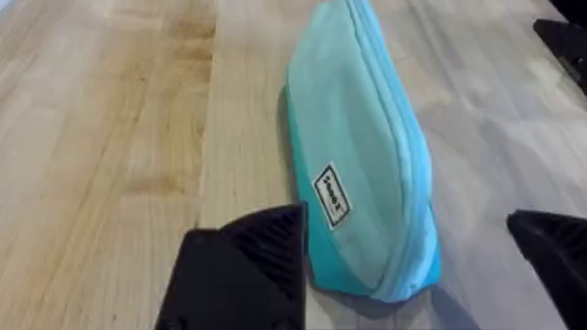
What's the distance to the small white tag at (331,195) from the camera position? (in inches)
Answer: 10 inches
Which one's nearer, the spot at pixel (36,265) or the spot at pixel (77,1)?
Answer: The spot at pixel (36,265)
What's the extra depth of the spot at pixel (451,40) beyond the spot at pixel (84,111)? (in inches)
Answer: 7 inches
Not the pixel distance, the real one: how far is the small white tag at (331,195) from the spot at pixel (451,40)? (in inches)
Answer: 13 inches
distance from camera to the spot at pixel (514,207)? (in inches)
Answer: 13 inches
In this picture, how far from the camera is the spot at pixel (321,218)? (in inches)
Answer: 10 inches
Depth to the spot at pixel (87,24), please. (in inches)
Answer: 16 inches
